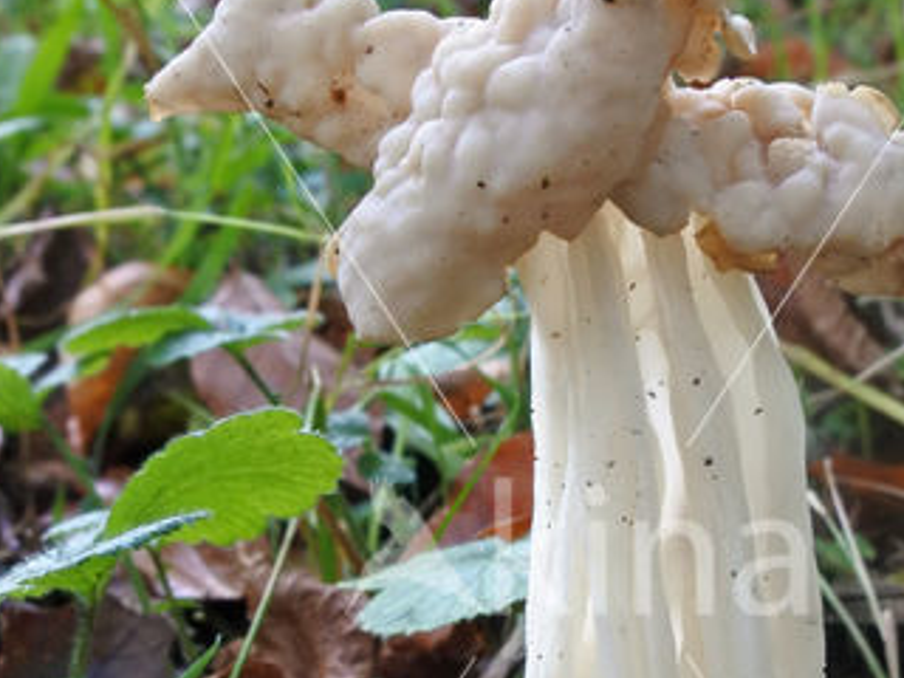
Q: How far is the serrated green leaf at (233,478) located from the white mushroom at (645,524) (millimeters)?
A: 38 mm
